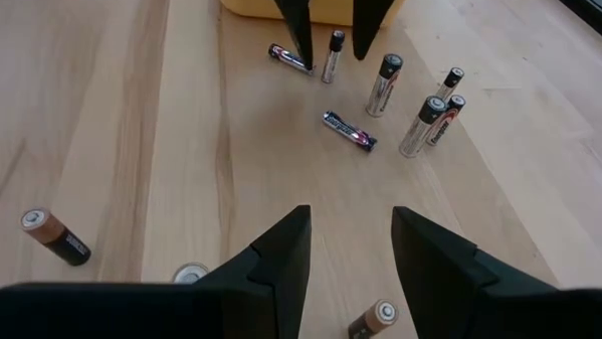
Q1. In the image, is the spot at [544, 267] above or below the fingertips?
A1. Below.

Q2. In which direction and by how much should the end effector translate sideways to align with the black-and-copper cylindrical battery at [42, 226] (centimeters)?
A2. 12.0 cm left.

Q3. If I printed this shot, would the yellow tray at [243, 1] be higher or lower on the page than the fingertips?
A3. Higher.

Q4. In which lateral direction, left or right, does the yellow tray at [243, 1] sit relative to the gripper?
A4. Left.

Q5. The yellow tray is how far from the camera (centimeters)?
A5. Approximately 29.1 cm.

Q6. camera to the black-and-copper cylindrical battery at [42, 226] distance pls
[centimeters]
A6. Approximately 12.5 cm.

